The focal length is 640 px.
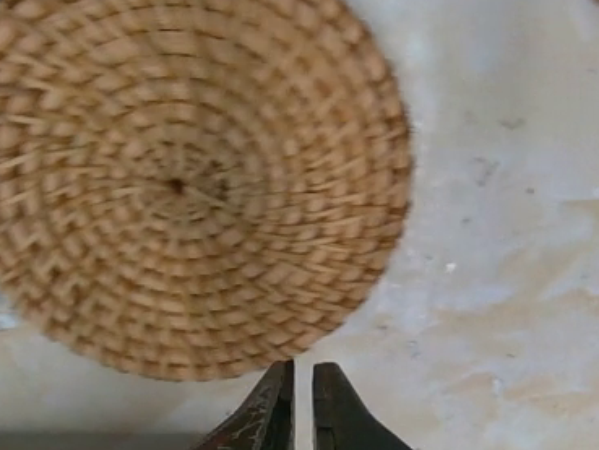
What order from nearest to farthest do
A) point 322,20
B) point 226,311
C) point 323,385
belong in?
point 323,385 → point 322,20 → point 226,311

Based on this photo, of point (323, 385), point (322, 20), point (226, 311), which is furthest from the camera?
point (226, 311)

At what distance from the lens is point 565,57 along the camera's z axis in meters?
0.153

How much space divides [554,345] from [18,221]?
14.7cm

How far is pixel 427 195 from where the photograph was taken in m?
0.162

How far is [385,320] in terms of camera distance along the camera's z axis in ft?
0.566

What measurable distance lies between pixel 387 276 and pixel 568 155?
5.6 cm

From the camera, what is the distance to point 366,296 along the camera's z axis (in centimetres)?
16.6

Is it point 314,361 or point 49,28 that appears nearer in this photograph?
point 49,28

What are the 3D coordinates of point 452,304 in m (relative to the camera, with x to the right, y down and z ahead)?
(0.042, 0.022, 0.173)

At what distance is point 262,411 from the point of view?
0.347 feet

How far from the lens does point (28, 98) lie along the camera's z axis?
143 millimetres

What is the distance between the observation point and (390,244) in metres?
0.161

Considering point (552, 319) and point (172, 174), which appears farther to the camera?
point (552, 319)

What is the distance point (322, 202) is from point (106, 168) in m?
0.051

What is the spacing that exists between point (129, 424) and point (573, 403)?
0.435 ft

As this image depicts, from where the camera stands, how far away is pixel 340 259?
16.1 centimetres

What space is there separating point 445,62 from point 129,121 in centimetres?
7.4

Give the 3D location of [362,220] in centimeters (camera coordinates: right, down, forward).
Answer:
(1.6, -0.1, 15.8)

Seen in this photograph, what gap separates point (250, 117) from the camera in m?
0.147

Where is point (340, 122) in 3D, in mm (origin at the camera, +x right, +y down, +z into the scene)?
(9, -23, 150)

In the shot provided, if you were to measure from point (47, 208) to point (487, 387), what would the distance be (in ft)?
0.425
